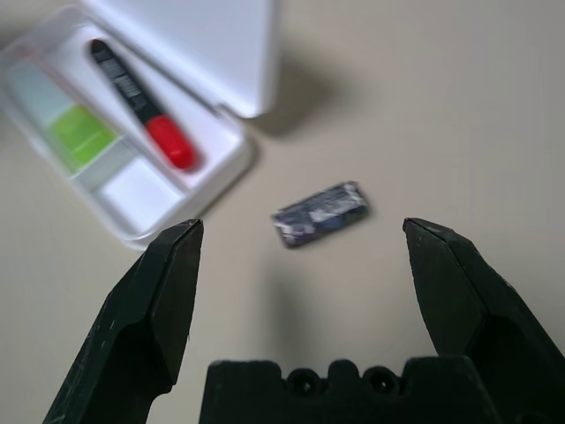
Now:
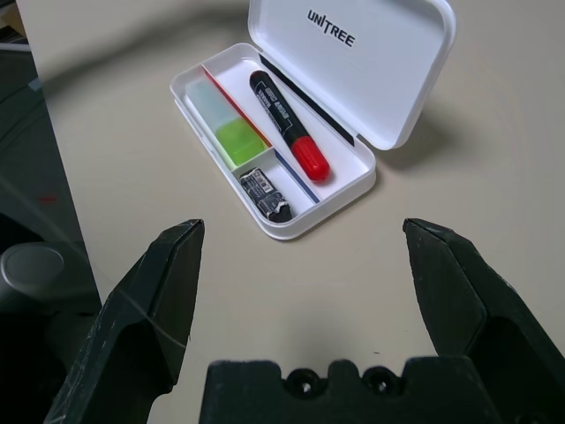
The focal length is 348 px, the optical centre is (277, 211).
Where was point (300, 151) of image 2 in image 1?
[157, 134]
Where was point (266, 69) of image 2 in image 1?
[103, 35]
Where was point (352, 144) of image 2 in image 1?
[216, 115]
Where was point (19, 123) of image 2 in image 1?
out of view
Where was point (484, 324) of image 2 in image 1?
on the gripper
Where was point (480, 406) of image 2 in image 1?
on the gripper
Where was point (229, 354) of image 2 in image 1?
hidden
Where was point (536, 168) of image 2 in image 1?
[420, 107]
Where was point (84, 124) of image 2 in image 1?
out of view
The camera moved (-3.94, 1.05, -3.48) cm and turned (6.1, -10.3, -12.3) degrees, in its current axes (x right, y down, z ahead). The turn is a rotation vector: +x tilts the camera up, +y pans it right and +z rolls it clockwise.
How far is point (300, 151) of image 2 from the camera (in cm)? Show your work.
In image 1: (157, 134)
Lens distortion: small
Without the rotation = (157, 134) rotated by (-6.1, 10.3, 12.3) degrees = (239, 158)
Disparity in x = 239 - 300 = -61 px
Pixels from centre = 239 - 277 = -38 px
Depth = (focal length × move right - pixels from centre × move ahead) / disparity = (348 × (-3.94) - (-38) × (-3.48)) / (-61) = (-1371.12 - 132.24) / (-61) = -1503.36 / (-61) = 24.6 cm
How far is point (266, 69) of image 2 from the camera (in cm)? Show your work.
In image 1: (103, 35)
Lens distortion: small
Without the rotation = (103, 35) rotated by (-6.1, 10.3, 12.3) degrees = (214, 65)
Disparity in x = 214 - 266 = -52 px
Pixels from centre = 214 - 277 = -63 px
Depth = (focal length × move right - pixels from centre × move ahead) / disparity = (348 × (-3.94) - (-63) × (-3.48)) / (-52) = (-1371.12 - 219.24) / (-52) = -1590.36 / (-52) = 30.6 cm
